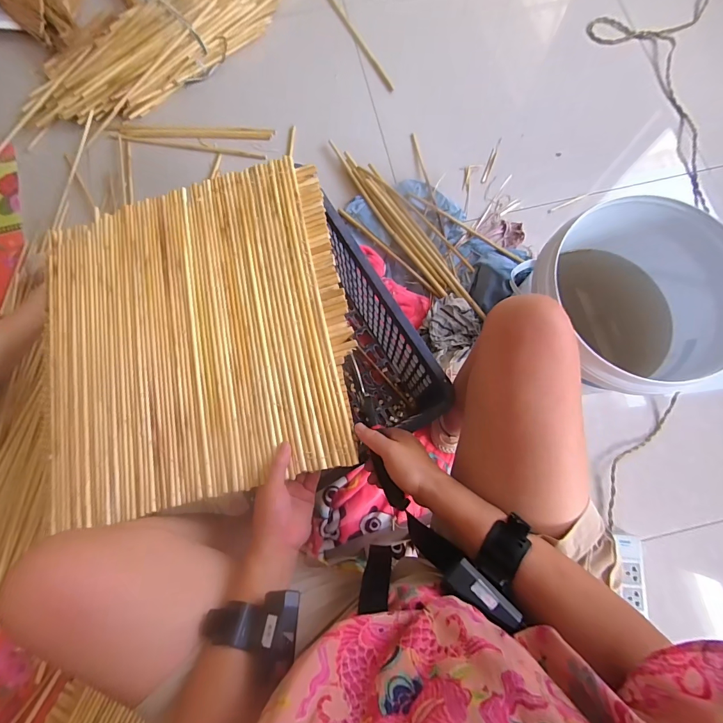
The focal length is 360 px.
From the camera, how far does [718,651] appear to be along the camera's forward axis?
0.233 m

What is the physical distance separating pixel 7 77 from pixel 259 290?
5.322 ft

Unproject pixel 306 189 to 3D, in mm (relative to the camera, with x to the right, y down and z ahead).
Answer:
(-86, -268, 562)

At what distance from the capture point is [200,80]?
102.2 cm

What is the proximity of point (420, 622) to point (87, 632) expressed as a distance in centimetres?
30.3

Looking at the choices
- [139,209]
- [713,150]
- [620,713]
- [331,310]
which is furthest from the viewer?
[713,150]

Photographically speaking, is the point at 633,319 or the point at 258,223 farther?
the point at 633,319

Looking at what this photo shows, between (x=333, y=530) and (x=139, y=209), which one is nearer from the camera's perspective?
(x=139, y=209)

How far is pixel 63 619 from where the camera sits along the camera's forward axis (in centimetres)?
32.4

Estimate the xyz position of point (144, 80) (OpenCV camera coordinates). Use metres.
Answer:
(-0.597, -0.774, 0.994)

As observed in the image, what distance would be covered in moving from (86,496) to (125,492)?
61 millimetres

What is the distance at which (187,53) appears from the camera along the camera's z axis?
3.287 feet

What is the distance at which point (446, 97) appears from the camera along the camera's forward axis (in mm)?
1027

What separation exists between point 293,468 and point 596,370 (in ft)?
1.436

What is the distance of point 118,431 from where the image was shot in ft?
1.665

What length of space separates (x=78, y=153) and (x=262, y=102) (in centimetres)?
52.7

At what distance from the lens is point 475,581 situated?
338 mm

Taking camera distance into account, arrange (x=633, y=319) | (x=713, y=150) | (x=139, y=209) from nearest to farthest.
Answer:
(x=139, y=209), (x=633, y=319), (x=713, y=150)

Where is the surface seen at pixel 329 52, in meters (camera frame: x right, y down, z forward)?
(-0.095, -0.905, 1.054)

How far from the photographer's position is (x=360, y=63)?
1.044m

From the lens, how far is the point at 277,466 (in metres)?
0.437

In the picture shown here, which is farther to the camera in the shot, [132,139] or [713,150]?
[713,150]

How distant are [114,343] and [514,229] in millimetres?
895
